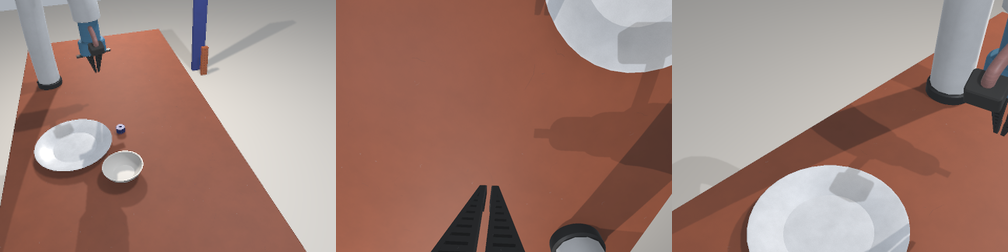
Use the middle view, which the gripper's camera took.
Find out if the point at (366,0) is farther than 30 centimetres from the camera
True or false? False
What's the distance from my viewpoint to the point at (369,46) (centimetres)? Roughly 20.8 centimetres.
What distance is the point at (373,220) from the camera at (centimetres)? Approximately 30.6 centimetres.
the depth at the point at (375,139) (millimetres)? About 251 millimetres from the camera.
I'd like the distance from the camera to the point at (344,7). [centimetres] Its depth is about 19.5 centimetres.
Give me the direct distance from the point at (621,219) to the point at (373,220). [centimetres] Around 41.9 centimetres, point to point.
